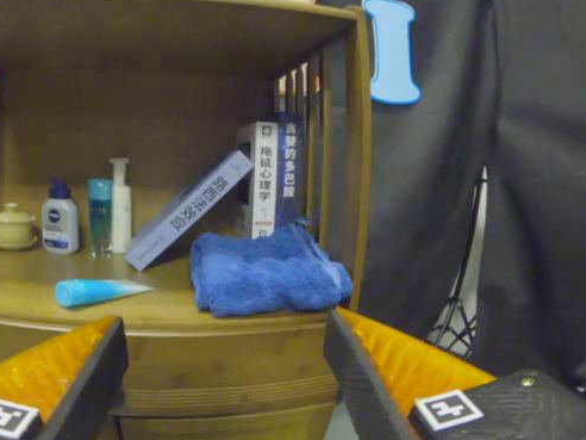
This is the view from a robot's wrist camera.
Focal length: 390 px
[request] small pot visible? Reply YES or NO.
[reply] YES
[request] how far away is point (63, 44) from the camera in this shot
Use m.
[reply] 0.439 metres
[request] Find a blue towel and give the pixel.
[reply] (266, 271)
[request] The blue tube at pixel (97, 291) — depth (m)?
[reply] 0.381 metres
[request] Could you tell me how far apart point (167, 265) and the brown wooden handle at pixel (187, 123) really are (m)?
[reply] no brown wooden handle in this image
